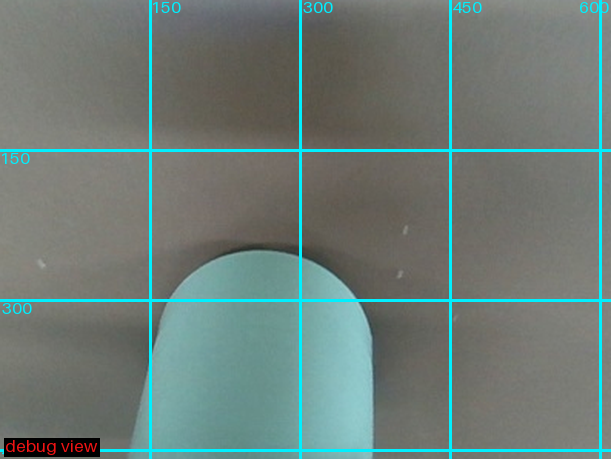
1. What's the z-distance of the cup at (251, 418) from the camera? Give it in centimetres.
12.6
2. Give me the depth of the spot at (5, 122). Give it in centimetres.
17.5
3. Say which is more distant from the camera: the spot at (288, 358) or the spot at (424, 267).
spot at (424, 267)
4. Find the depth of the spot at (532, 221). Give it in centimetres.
18.4
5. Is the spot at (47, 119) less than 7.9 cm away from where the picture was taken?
No
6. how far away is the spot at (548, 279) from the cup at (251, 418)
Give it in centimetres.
11.3
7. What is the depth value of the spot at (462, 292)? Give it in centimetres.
19.3
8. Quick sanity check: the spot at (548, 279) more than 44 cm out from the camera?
No
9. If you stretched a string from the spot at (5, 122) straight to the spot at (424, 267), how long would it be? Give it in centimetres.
13.4
